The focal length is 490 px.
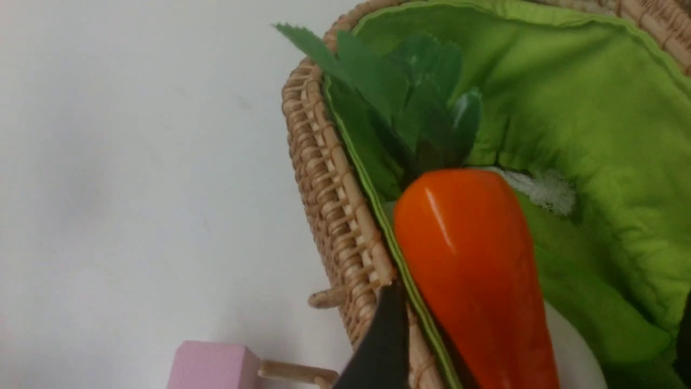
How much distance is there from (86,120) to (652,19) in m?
0.36

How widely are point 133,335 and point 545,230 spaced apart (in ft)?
0.78

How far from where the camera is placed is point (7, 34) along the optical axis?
41.9 centimetres

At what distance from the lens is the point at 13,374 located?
271 millimetres

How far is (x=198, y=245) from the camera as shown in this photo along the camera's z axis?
30.4 cm

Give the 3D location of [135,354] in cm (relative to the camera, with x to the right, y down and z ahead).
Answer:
(-12.2, 8.3, 27.3)

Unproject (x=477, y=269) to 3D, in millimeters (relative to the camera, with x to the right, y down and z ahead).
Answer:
(34, 18, 136)

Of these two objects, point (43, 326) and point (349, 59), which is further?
point (43, 326)

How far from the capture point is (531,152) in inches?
10.80

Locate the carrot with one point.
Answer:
(470, 260)

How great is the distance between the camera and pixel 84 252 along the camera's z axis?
306mm

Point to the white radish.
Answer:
(572, 345)

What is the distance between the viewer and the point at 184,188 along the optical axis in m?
0.33

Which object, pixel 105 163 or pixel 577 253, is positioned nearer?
pixel 577 253

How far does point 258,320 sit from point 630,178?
0.673ft

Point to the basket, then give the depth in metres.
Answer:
(324,179), 0.178 metres

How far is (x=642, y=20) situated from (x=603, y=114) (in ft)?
0.15

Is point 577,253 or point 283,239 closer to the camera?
point 577,253

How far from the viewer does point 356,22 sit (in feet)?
0.71

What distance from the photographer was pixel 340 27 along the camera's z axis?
0.705ft
